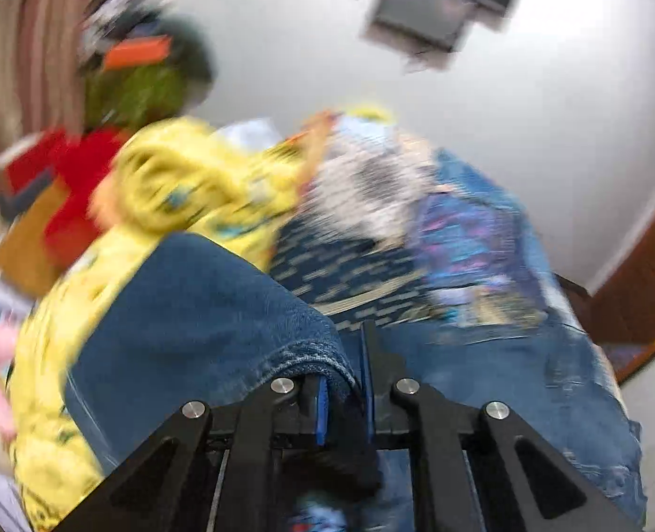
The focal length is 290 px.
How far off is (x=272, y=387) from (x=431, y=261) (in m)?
0.429

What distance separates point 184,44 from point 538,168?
1898 mm

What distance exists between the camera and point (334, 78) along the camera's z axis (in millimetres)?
1154

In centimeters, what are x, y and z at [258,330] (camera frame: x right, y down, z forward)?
(-2.8, 2.6, 11.4)

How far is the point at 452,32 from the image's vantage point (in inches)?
33.18

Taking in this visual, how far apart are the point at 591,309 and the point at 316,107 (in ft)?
7.982

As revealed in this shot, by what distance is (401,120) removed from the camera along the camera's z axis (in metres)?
1.244

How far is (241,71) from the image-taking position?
3.817 feet

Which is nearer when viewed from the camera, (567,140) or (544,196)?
(567,140)

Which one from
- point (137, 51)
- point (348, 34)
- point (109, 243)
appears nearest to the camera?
point (109, 243)

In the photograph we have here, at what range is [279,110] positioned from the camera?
50.93 inches

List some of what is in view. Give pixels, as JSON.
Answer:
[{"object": "sleeve", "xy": [213, 325]}]

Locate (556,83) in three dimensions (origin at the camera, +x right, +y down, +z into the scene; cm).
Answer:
(113.1, -91.1, 88.4)

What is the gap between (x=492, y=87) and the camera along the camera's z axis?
40.17 inches

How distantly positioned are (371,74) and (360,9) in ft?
1.098

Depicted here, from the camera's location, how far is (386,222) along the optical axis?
0.508m

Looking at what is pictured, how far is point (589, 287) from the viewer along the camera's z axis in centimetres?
163.8

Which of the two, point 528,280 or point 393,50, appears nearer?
point 528,280
